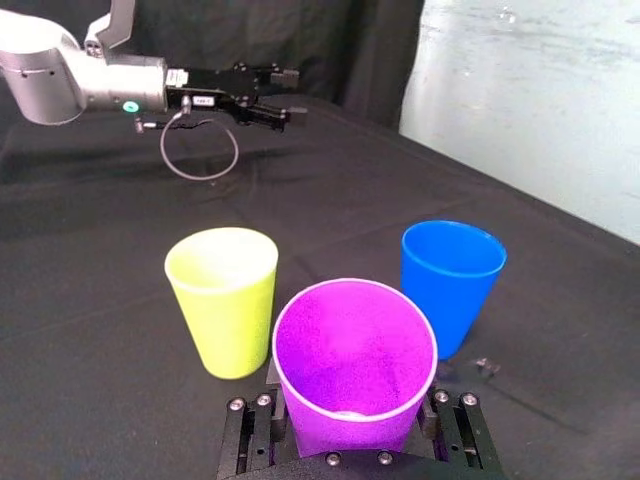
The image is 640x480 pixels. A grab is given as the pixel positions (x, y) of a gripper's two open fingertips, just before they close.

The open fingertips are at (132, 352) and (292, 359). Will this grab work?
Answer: No

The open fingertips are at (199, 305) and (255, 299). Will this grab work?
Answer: No

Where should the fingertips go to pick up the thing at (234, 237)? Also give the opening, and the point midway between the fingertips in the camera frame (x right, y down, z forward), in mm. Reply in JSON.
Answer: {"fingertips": [[155, 306], [296, 285]], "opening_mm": 85, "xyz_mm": [-58, 30, 241]}

